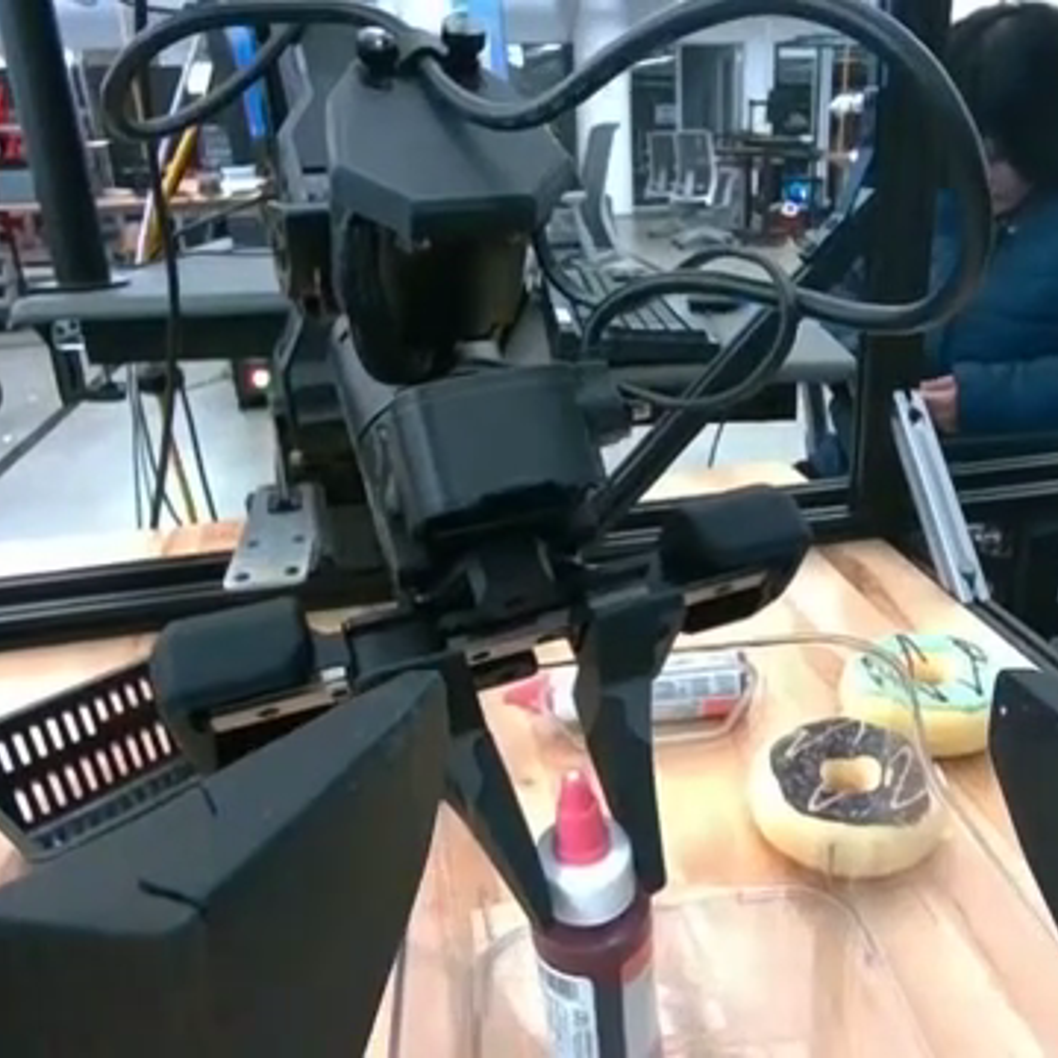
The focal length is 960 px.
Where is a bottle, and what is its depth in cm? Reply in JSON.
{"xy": [595, 941], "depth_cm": 25.2}
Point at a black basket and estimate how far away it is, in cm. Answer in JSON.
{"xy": [66, 765], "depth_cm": 42.1}
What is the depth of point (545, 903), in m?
0.248
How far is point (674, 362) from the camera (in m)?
0.877
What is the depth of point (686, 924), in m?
0.359
